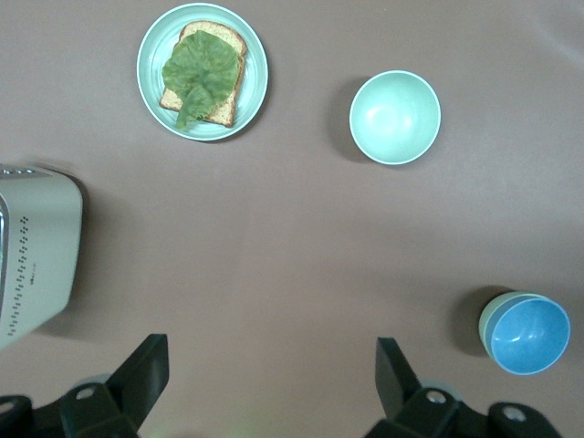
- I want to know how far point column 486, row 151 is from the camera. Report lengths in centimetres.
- 58.1 centimetres
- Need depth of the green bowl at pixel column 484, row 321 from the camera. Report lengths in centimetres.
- 58.6 centimetres
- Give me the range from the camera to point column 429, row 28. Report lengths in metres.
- 0.549 metres
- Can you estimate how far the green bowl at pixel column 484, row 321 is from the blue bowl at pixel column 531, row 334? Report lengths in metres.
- 0.097 metres
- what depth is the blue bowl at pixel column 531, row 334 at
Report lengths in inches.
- 23.7 inches
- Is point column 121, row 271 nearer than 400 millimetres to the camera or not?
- no
